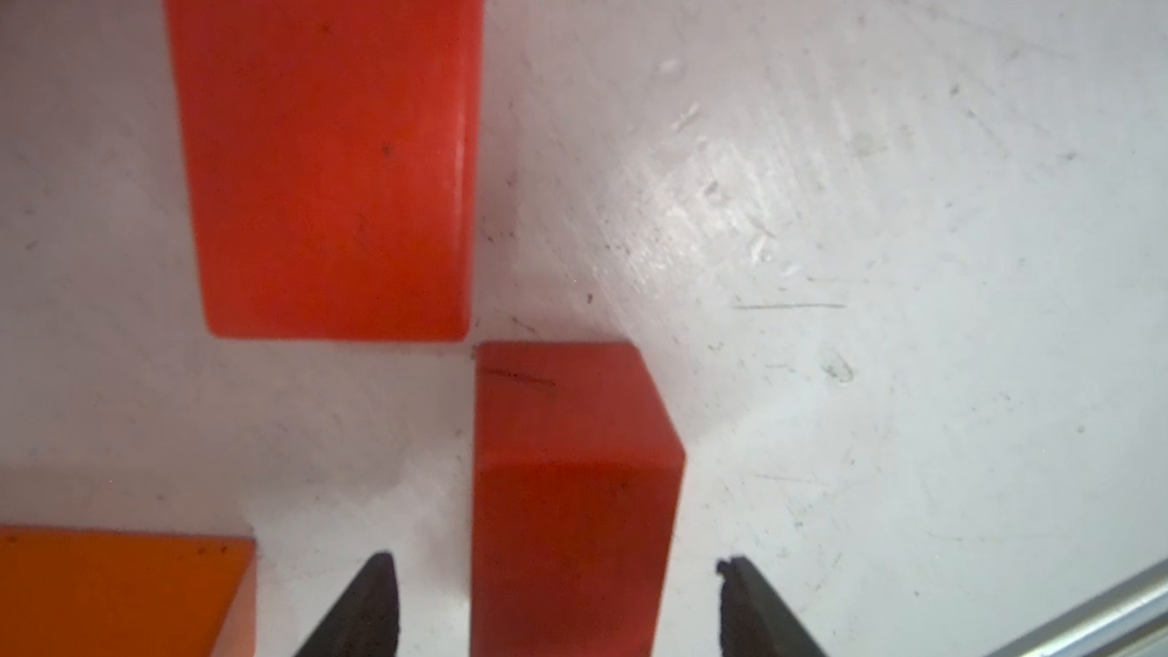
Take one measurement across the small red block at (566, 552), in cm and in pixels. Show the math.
True size ~ 2.9 cm
Edge pixels: (472, 550), (669, 555)
Apparent size = sqrt((669 - 472)**2 + (555 - 550)**2) = 197 px
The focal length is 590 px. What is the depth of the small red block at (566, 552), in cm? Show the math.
Depth = focal length * true size / apparent size = 590 * 2.9 / 197 = 8.7 cm
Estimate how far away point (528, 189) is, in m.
0.095
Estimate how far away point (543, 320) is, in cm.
10.4
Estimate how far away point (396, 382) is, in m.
0.104
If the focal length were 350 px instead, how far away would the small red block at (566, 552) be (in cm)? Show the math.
Depth = focal length * true size / apparent size = 350 * 2.9 / 197 = 5.2 cm
